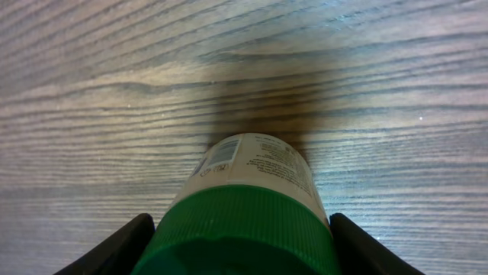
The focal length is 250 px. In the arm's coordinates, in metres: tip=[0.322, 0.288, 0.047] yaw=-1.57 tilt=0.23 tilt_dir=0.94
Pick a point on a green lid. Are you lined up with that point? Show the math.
Green lid: at (238, 229)
Where the gripper would land: (259, 168)
Error right in the picture ≈ 0.006 m (as if seen from straight overhead; perspective puts the point's pixel left of the landing spot)
Error up in the picture ≈ 0.022 m (as if seen from straight overhead; perspective puts the point's pixel below the landing spot)
Picture right, in the arm's axes = (cos(yaw), sin(yaw)) = (cos(-1.57), sin(-1.57)) = (0.001, -1.000)
Picture up, in the arm's axes = (-sin(yaw), cos(yaw)) = (1.000, 0.001)
Move = error right × picture right + error up × picture up = 0.006 × (0.001, -1.000) + 0.022 × (1.000, 0.001) = (0.022, -0.006) m
Target = tip + move = (0.322, 0.288) + (0.022, -0.006) = (0.344, 0.282) m
Distance to move = √(0.022² + (-0.006)²) = 0.023 m
Lined up (within 0.02 m)? 0.023 ≥ 0.02, so no
